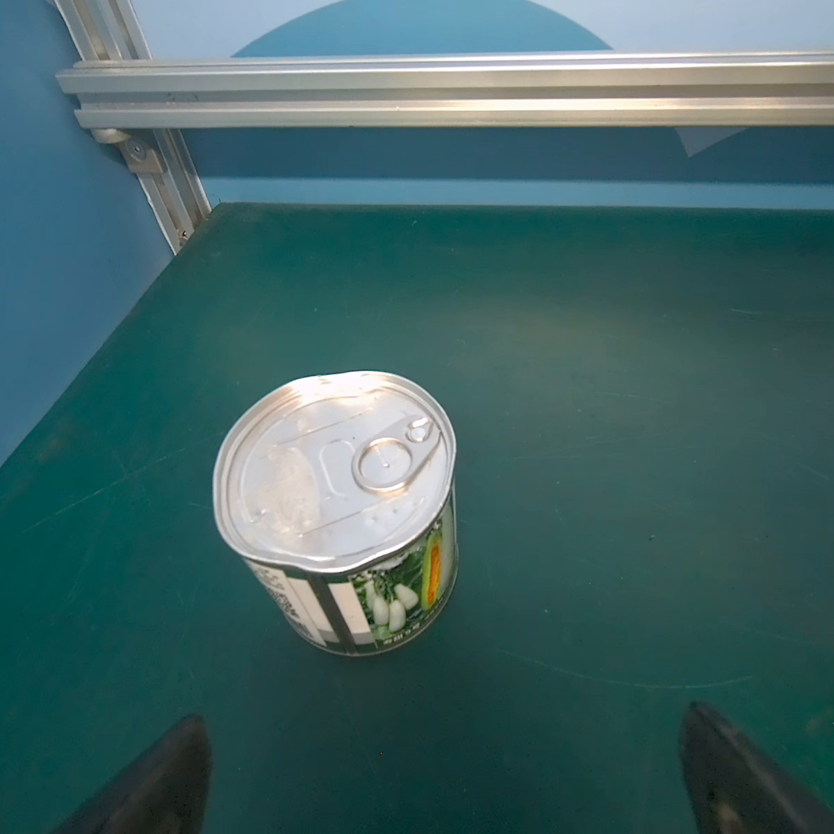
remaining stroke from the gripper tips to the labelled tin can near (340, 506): 6 cm
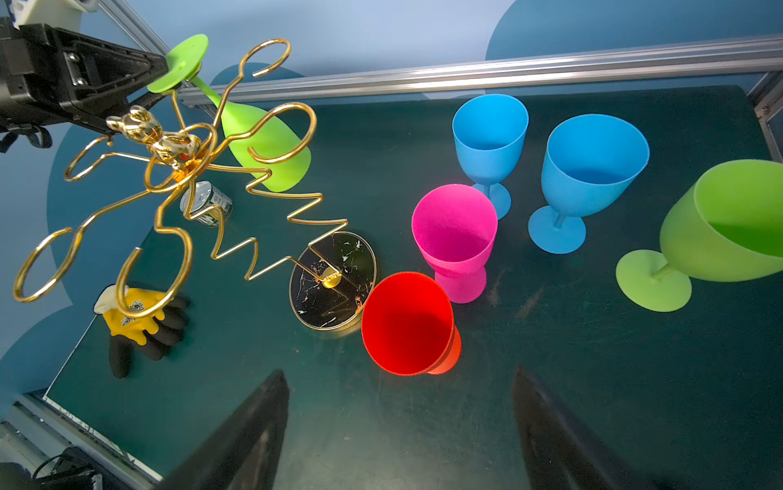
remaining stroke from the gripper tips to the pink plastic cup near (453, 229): 23 cm
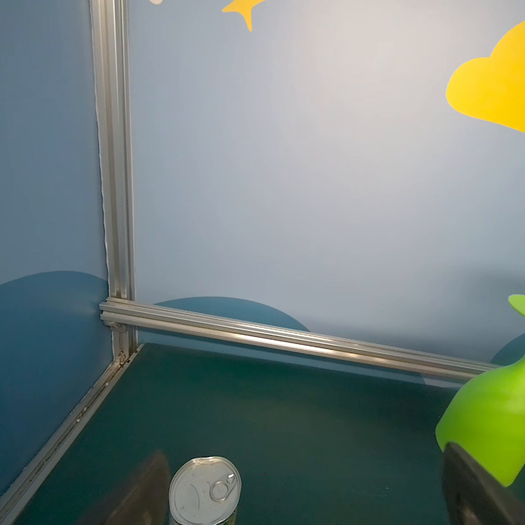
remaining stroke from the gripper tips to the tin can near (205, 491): 13 cm
